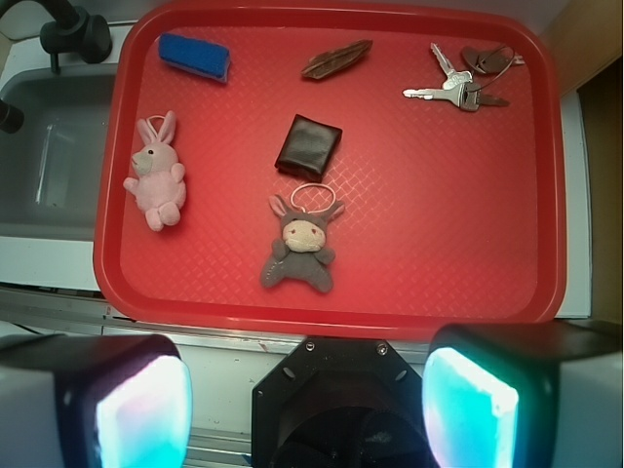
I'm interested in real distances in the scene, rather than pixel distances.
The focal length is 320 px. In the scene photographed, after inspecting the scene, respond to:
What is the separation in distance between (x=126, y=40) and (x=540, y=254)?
44.6cm

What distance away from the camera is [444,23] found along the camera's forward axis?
0.292 m

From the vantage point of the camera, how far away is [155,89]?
307 mm

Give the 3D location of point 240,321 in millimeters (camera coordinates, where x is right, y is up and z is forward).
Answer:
(-48, -70, 272)

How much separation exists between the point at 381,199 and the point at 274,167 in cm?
10.2

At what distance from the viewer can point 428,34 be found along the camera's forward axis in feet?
0.988

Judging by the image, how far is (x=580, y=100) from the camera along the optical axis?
0.296m

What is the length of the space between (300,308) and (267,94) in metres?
0.202

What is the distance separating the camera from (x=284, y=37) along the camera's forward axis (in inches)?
12.08

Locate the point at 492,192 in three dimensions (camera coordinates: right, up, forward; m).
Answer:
(0.180, 0.042, 0.287)

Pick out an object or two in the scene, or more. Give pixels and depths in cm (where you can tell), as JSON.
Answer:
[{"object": "ring", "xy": [458, 87]}, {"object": "textured red plastic tray", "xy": [469, 262], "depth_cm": 28.2}, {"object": "blue rectangular sponge", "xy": [195, 57], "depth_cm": 29.5}, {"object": "black box", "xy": [308, 146], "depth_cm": 27.5}]

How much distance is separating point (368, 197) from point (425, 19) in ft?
0.595

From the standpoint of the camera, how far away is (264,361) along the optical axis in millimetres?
282

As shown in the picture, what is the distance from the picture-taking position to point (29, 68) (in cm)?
32.0

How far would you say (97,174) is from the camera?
12.05 inches
